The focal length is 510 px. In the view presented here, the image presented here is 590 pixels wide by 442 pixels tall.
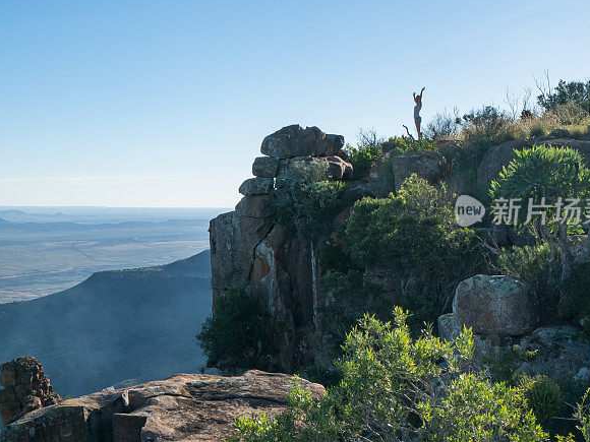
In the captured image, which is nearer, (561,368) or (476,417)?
(476,417)

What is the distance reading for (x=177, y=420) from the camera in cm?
656

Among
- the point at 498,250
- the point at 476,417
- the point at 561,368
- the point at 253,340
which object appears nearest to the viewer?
the point at 476,417

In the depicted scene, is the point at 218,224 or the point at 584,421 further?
the point at 218,224

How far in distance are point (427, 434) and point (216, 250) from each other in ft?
64.1

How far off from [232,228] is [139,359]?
54012 millimetres

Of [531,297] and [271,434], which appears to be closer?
[271,434]

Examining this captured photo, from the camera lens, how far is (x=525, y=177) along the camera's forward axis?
10.1 m

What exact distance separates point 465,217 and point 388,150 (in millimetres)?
8841

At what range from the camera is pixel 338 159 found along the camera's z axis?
908 inches

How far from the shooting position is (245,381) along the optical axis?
25.8ft

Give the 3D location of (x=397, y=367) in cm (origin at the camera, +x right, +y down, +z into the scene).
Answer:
(89, 127, 447)

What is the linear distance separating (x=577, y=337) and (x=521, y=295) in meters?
1.20

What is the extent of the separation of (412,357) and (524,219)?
6.52m

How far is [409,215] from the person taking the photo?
14.8 m

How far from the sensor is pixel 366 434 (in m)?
5.69

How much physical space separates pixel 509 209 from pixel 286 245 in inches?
454

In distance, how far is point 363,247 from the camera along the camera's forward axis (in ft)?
51.6

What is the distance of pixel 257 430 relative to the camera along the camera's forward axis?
472 centimetres

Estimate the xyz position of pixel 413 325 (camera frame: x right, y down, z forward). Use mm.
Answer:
(3276, 2900, 14225)

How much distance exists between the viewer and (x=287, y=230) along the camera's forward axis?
826 inches

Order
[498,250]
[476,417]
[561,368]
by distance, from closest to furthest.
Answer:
1. [476,417]
2. [561,368]
3. [498,250]

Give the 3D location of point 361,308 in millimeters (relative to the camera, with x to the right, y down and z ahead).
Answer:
(2037, 2681, 15677)
